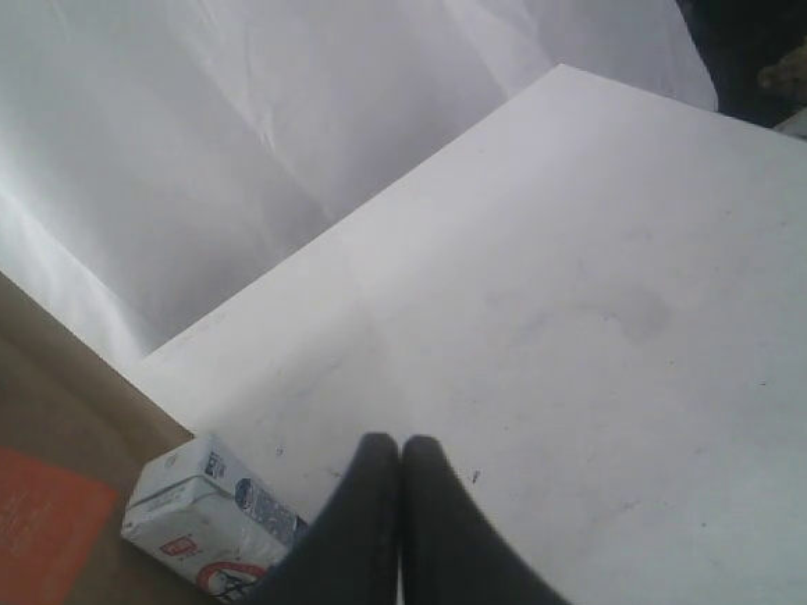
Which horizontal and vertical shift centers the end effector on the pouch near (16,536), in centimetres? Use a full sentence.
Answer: Lining up the fingers on the pouch near (16,536) means moving them 15.9 centimeters to the left and 12.2 centimeters down.
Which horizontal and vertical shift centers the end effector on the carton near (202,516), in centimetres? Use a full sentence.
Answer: Lining up the fingers on the carton near (202,516) means moving them 8.4 centimeters to the left and 12.3 centimeters down.
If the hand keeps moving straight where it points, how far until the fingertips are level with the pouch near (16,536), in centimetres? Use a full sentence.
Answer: To be level with the pouch near (16,536), the gripper must still advance 14.1 centimeters.
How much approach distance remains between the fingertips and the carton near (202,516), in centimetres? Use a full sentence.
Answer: The axial distance from the jaws to the carton near (202,516) is 15.3 centimeters.
